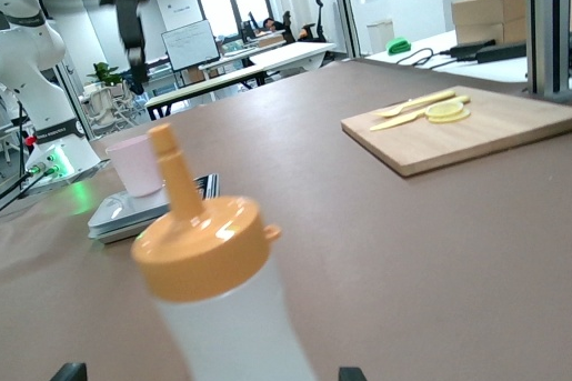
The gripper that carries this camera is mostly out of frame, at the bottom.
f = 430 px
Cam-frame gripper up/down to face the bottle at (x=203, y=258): Up.
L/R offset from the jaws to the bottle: 0.3cm left.
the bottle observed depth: 14.8cm.
